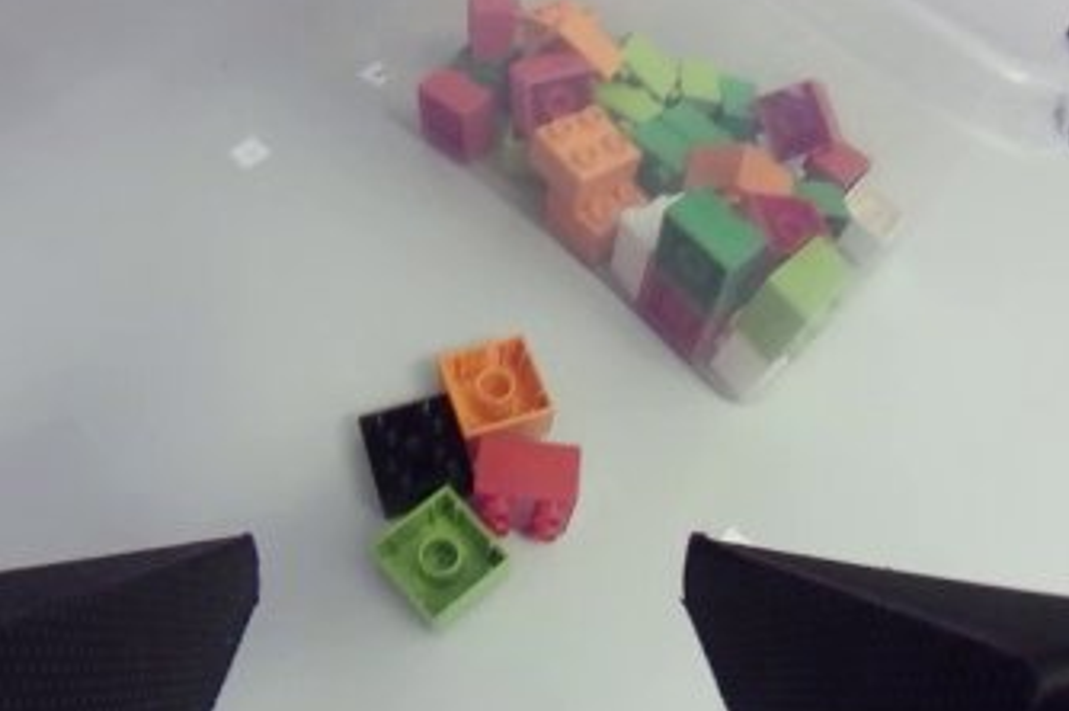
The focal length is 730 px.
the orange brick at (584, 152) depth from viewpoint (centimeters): 23.3
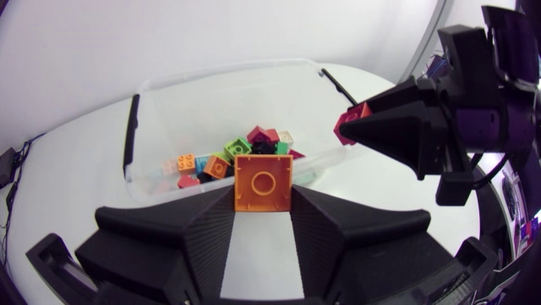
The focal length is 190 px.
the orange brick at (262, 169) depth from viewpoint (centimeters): 10.6
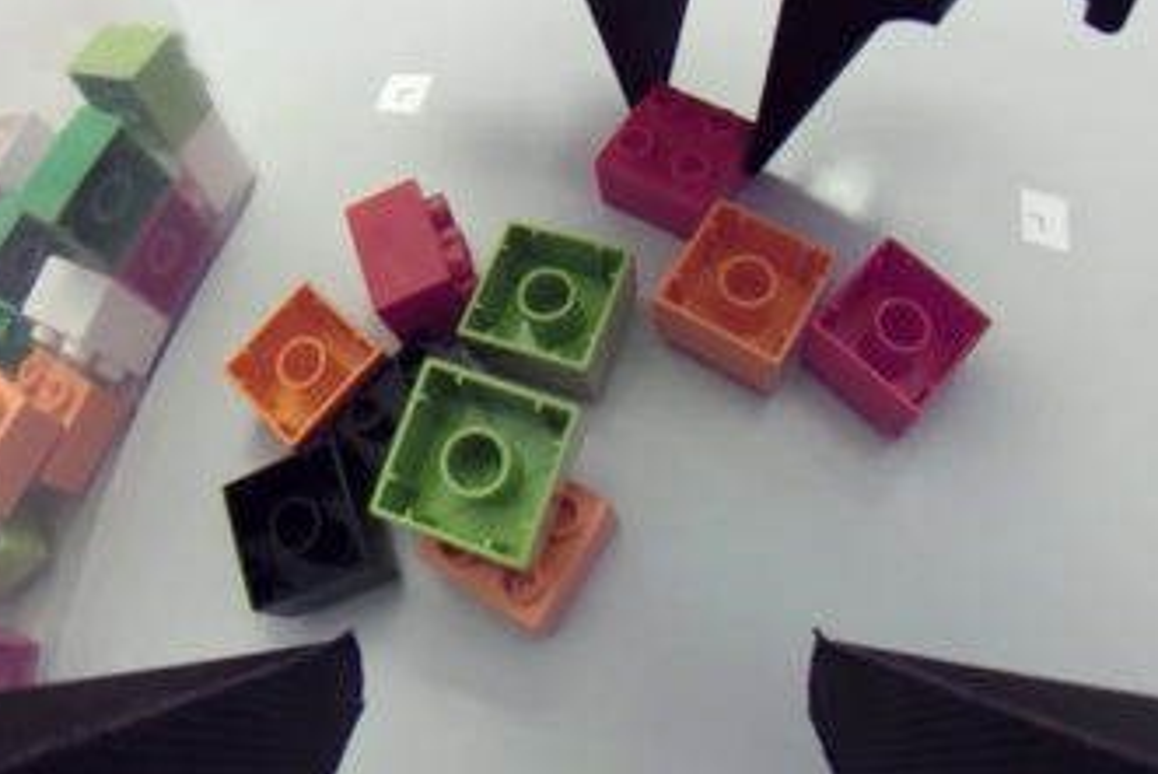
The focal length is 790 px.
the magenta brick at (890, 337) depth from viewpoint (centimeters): 17.6
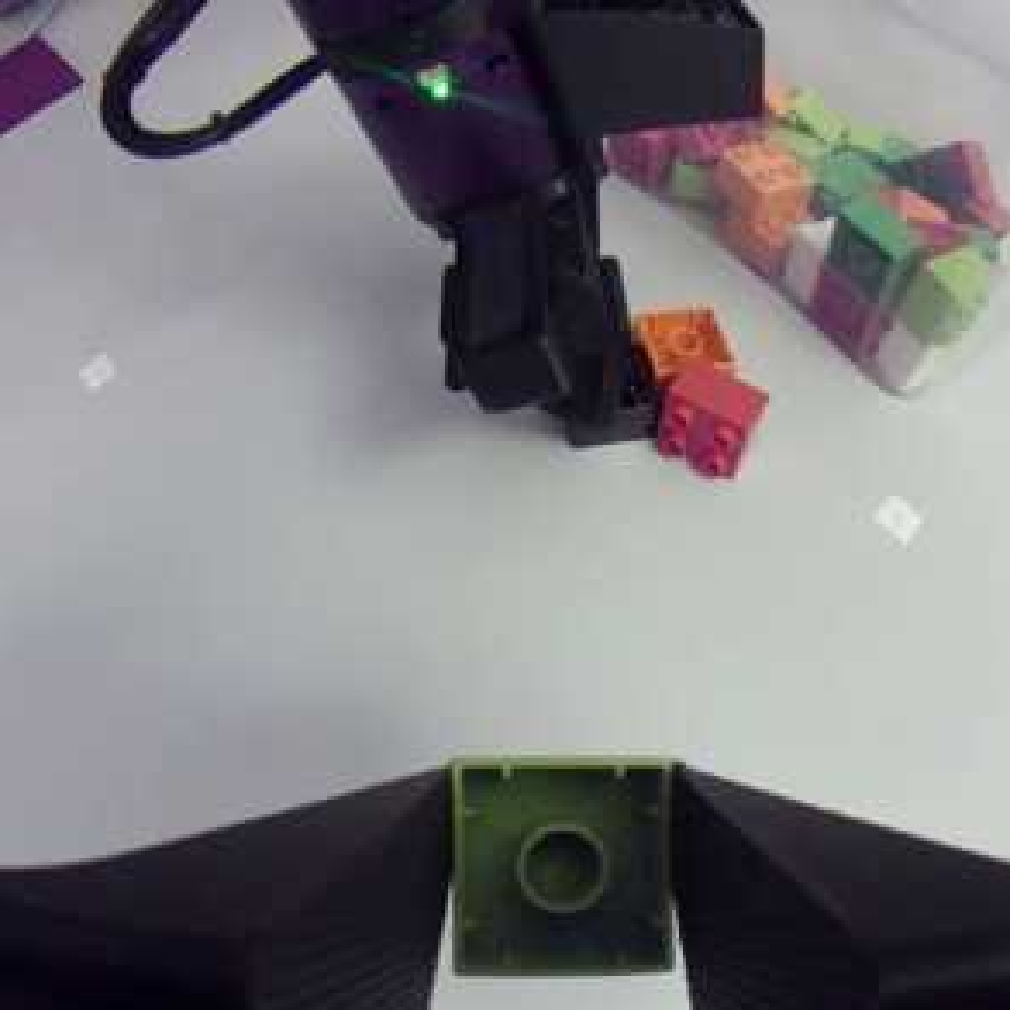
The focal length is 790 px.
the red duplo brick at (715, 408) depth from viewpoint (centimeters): 25.6
